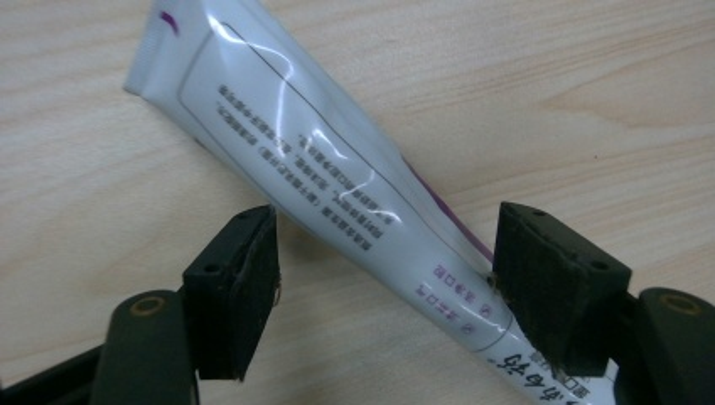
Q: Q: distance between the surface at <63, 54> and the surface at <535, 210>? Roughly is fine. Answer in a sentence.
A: My estimate is 13 cm.
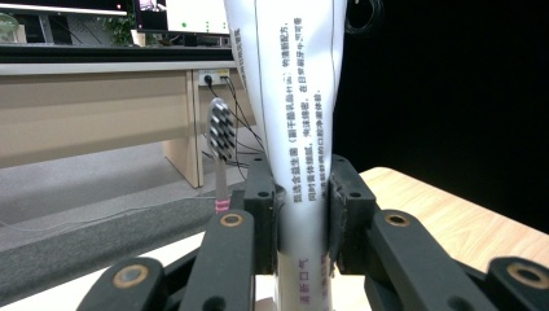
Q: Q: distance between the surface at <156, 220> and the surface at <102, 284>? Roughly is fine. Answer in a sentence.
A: My estimate is 143 cm.
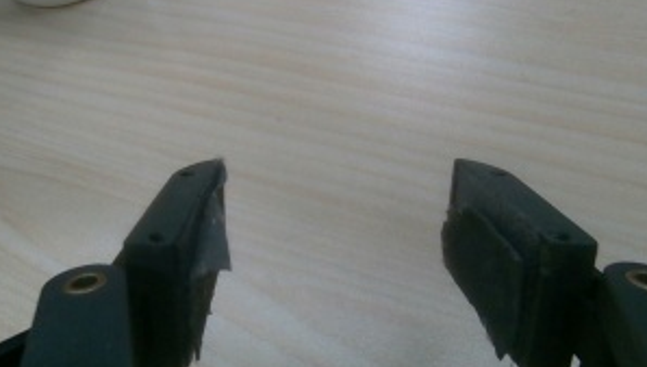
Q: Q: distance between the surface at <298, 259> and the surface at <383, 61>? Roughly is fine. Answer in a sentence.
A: My estimate is 10 cm.
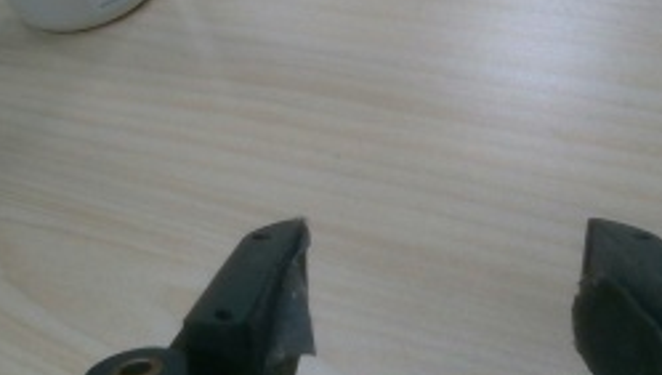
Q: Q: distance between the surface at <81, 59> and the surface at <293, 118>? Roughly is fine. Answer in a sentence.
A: My estimate is 11 cm.
